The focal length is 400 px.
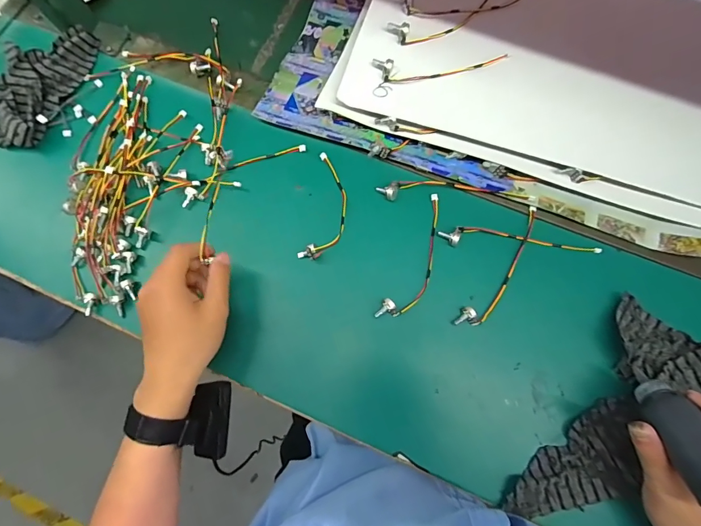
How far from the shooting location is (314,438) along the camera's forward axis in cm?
54.4

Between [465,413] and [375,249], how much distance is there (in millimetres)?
201

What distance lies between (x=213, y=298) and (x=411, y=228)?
23.2 centimetres

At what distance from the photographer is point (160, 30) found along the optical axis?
0.569 m

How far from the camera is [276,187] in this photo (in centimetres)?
48.8

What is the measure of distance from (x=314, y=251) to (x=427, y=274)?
130mm

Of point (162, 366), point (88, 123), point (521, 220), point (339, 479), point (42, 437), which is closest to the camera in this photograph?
point (162, 366)

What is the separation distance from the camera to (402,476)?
0.405 m

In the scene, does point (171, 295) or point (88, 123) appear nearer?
point (171, 295)

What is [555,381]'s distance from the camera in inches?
16.94

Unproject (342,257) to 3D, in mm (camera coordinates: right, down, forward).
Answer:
(-9, -7, 469)

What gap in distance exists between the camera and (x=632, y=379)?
411mm

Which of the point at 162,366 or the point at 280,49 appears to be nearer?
the point at 162,366

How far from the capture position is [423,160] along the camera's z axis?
486 mm

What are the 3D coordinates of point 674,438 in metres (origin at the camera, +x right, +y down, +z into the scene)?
(0.269, 0.145, 0.336)

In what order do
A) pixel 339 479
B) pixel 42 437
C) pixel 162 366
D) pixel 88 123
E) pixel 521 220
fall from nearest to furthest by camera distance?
pixel 162 366 → pixel 339 479 → pixel 521 220 → pixel 88 123 → pixel 42 437

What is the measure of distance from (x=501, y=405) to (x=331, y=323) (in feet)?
0.665

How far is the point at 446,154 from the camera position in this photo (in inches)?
18.99

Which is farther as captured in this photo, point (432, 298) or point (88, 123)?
point (88, 123)

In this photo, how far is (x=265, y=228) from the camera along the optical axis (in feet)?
1.561

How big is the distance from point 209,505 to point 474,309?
1.003 meters

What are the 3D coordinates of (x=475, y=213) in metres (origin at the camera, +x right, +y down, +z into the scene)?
(0.146, -0.057, 0.471)

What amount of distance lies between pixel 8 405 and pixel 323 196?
177.4 centimetres
